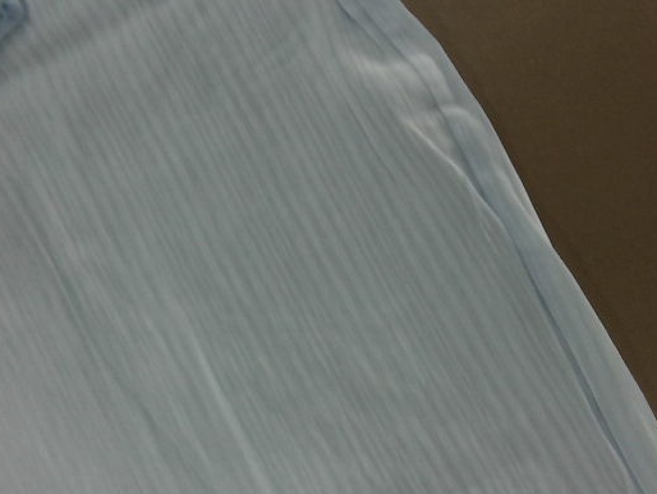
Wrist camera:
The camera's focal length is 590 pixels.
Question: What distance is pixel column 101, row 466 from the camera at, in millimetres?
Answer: 225

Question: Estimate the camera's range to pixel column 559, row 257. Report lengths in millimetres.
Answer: 199

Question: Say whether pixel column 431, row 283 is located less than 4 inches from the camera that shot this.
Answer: no

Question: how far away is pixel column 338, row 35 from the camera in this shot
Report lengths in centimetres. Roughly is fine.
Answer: 21

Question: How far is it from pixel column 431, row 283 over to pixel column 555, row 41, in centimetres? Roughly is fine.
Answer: 9

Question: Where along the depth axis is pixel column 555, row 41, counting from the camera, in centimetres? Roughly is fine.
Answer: 20

